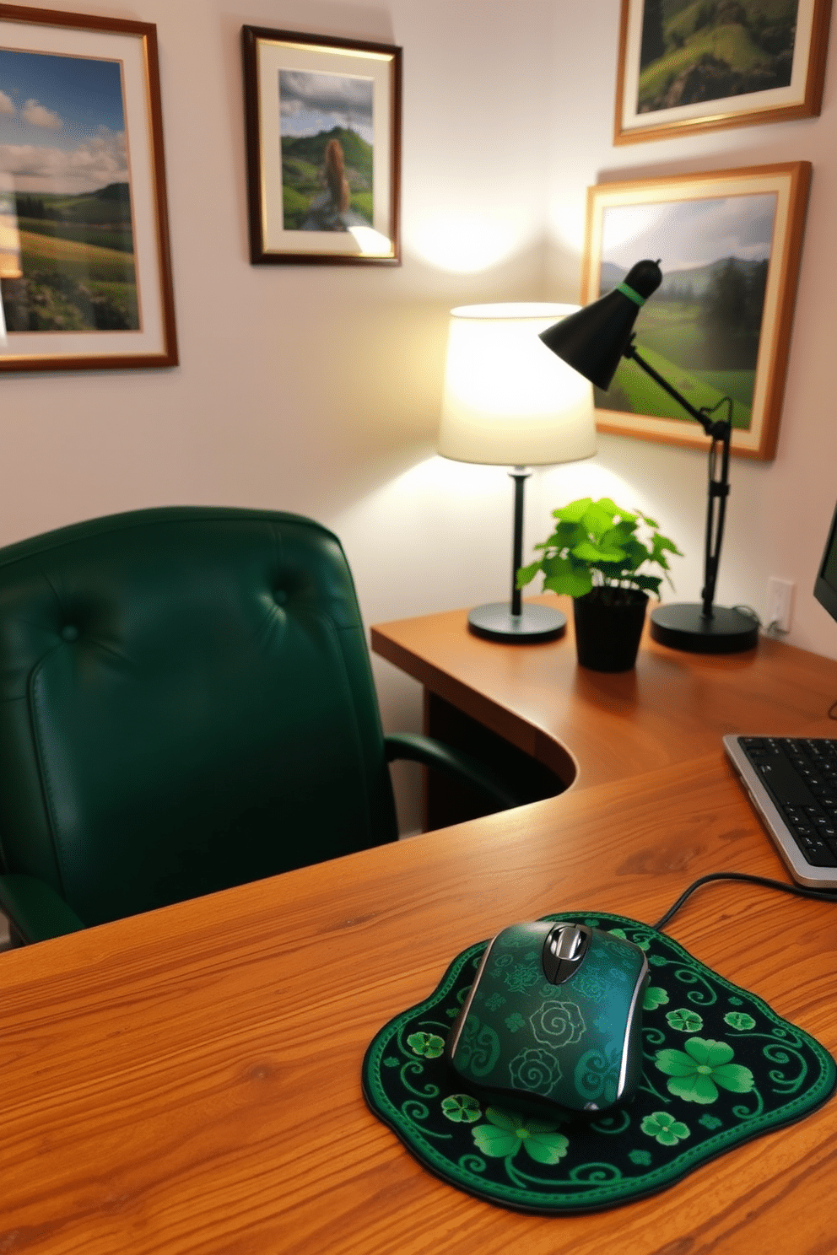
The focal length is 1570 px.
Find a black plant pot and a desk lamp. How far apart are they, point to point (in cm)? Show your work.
Black plant pot: pixel (609, 627), depth: about 192.4 cm
Desk lamp: pixel (597, 363), depth: about 188.6 cm
Gap across the image: about 31.8 cm
Depth gap = 192.4 - 188.6 = 3.8 cm
Distance = sqrt(gap across the image^2 + depth gap^2) = sqrt(31.8^2 + 3.8^2) = 32.0 cm
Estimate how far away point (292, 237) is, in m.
2.19
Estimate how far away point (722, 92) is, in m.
2.03
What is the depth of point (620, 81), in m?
2.19
